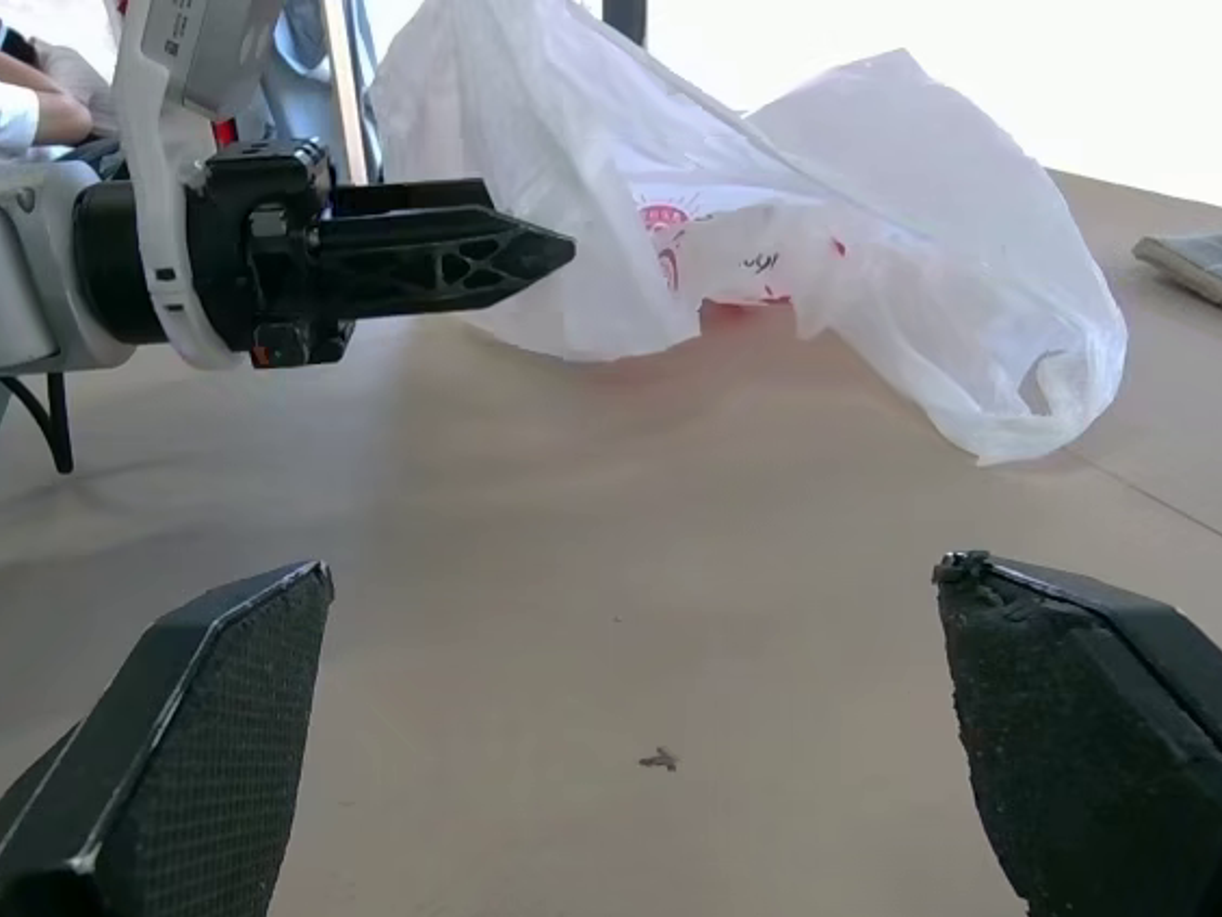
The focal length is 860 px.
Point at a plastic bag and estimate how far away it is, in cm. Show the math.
Location: (869, 200)
Edges: (378, 117), (1110, 298)
Apparent span = √((1110 - 378)² + (298 - 117)²) = 754 px
Physical span ≈ 28.9 cm
Distance = focal length · physical span / apparent span = 860 · 28.9 / 754 = 33.0 cm
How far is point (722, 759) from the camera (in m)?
0.194
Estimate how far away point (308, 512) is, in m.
0.300
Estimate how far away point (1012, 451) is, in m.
0.304
